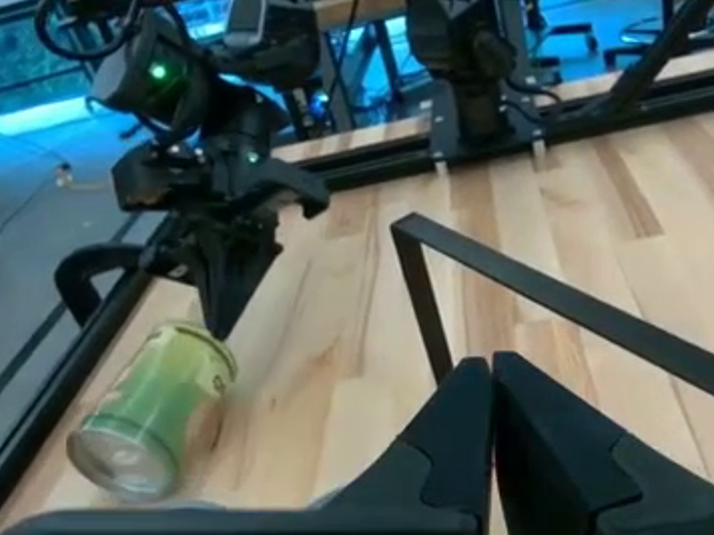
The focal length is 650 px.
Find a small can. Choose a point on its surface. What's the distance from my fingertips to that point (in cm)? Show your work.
Where the fingertips would meet: at (485, 382), depth ≈ 11.0 cm
Small can: at (153, 415), depth ≈ 38.9 cm
Ahead = object depth - fingertip depth = 38.9 - 11.0 = 27.9 cm
Right of the fingertips ≈ -17.4 cm
Down from the fingertips ≈ 6.9 cm
Distance = sqrt(ahead^2 + right^2 + down^2) = sqrt(27.9^2 + (-17.4)^2 + 6.9^2) = 33.6 cm
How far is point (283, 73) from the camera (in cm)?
51.7
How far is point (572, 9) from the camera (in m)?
3.902
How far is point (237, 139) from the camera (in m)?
0.499
